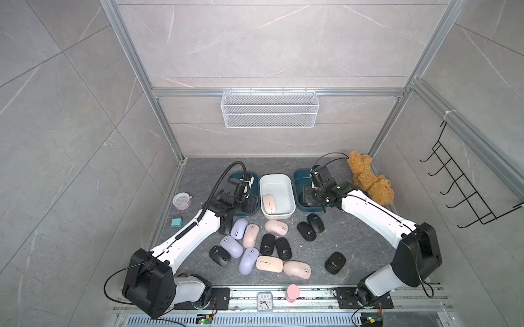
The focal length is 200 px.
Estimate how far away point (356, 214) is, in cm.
56.5
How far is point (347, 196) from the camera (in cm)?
57.5
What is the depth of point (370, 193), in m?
0.985
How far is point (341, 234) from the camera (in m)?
0.922
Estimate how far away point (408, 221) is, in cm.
47.6
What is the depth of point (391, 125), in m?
1.069
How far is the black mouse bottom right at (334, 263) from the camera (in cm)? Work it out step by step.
Real size ≈ 9.4 cm
Edges: (327, 271), (342, 255)
Apparent size = √((342 - 327)² + (271 - 255)²) = 22 px
Depth = focal length · real size / apparent size = 200 · 9.4 / 22 = 85.5 cm
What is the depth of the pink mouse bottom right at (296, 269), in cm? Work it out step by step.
Real size ≈ 11.0 cm
Edges: (283, 265), (310, 273)
Apparent size = √((310 - 283)² + (273 - 265)²) = 28 px
Depth = focal length · real size / apparent size = 200 · 11.0 / 28 = 78.6 cm
